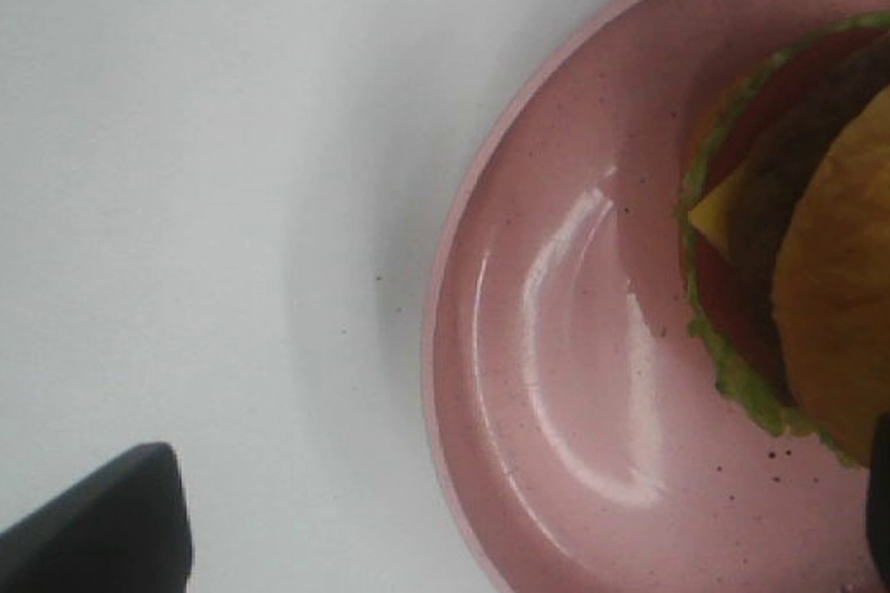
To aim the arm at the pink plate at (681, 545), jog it 0.049 m to the right and 0.093 m down.
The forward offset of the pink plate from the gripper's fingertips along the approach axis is 0.101 m.
